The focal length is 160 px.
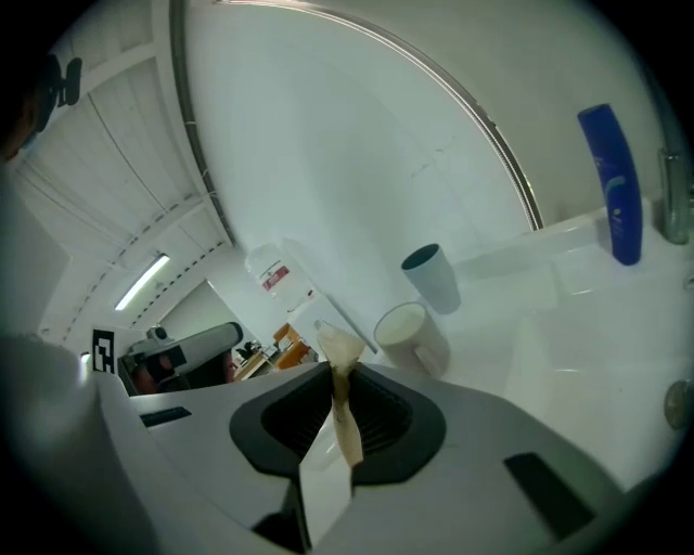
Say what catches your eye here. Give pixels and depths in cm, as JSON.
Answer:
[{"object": "beige toothbrush", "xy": [344, 417], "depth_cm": 9.6}, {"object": "dark teal cup", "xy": [434, 276], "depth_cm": 24.6}, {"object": "cream cup", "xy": [410, 336], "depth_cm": 17.4}]

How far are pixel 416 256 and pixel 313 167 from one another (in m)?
0.40

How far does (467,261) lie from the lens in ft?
0.90

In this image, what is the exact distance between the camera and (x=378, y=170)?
31.4 cm

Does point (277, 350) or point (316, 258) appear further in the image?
point (277, 350)

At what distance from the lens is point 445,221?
0.29m

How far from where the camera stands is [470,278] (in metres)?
0.28

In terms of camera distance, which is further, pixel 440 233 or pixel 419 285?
pixel 440 233

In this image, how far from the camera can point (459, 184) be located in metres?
0.23

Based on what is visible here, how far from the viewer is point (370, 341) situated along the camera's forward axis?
1102mm

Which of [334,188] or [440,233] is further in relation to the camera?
[334,188]

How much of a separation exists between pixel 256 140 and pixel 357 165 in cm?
52.7

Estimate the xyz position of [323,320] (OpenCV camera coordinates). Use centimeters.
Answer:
(-13.4, 25.6, 100.9)

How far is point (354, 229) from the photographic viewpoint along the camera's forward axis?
49.7cm

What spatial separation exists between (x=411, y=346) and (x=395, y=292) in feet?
1.30

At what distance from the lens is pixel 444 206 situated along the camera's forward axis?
27.1cm

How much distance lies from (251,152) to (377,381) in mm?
952

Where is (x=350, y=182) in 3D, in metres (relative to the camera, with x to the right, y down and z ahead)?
(0.015, -0.250, 0.385)
